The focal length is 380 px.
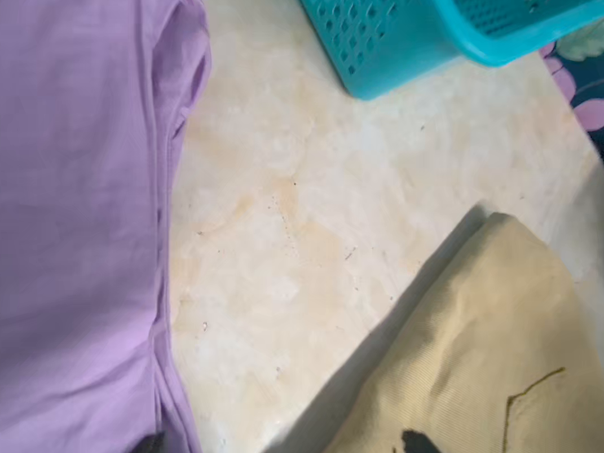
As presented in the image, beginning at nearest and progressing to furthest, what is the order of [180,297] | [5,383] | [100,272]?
1. [5,383]
2. [100,272]
3. [180,297]

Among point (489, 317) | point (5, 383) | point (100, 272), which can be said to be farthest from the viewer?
point (489, 317)

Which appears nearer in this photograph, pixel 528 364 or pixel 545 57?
pixel 528 364

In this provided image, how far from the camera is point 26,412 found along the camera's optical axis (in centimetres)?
14.2

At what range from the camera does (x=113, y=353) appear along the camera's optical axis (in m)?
0.162

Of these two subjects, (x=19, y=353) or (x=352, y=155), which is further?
(x=352, y=155)

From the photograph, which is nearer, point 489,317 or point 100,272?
point 100,272

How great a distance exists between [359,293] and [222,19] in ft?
0.604

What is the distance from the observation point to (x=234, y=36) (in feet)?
0.795

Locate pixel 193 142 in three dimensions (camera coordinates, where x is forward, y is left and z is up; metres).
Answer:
(0.211, 0.061, 0.044)

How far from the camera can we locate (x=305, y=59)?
266 mm

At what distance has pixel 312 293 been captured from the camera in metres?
0.225

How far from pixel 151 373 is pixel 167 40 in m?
0.166

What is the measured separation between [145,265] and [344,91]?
0.593 ft

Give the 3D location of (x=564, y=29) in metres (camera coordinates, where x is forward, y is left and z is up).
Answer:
(0.237, -0.161, 0.113)

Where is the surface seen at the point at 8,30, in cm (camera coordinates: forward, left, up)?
(16.6, 13.0, 8.1)

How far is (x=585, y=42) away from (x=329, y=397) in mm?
489

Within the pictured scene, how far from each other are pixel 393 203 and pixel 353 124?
6.0 centimetres

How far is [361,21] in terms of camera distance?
22.8 cm

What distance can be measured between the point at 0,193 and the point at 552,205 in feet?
1.409

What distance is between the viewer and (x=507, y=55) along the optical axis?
0.658ft

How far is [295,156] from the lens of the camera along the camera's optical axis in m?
0.242

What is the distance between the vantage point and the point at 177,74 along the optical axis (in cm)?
20.8
